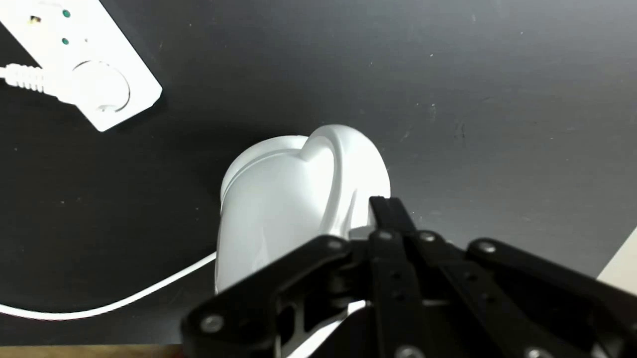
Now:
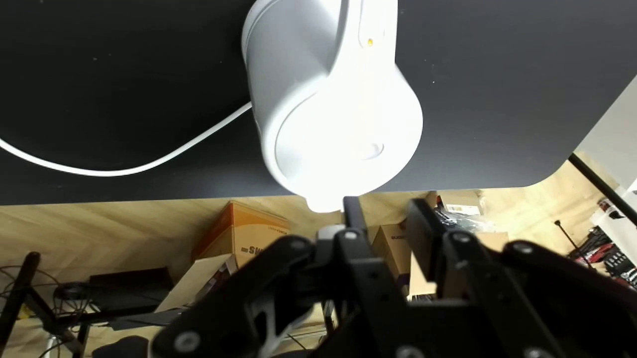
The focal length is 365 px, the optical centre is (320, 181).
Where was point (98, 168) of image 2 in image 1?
[49, 309]
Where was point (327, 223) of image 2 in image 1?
hidden
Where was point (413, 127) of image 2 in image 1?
hidden
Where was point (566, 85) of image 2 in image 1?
[561, 237]
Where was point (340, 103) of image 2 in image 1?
hidden
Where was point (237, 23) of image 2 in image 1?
[217, 173]
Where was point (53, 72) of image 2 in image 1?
[17, 214]
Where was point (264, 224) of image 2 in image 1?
hidden
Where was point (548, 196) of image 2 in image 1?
hidden
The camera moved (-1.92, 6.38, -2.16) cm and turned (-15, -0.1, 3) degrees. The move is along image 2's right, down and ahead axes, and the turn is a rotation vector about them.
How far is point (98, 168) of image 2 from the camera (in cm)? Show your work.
Same point in image 1: (49, 309)
Lens distortion: small
Without the rotation = (49, 309) rotated by (15, 0.1, -3) degrees = (70, 221)
Disparity in y = 221 − 168 = 53 px
Pixels from centre = 221 − 181 = 40 px
Depth = (focal length × move down − pixels from centre × move ahead) / disparity = (365 × 6.38 − 40 × (-2.16)) / 53 = (2328.7 − (-86.4)) / 53 = 2415.1 / 53 = 45.6 cm
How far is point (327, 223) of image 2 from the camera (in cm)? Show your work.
Same point in image 1: hidden, so can't triangulate
Depth by eye ≈ 184.7 cm
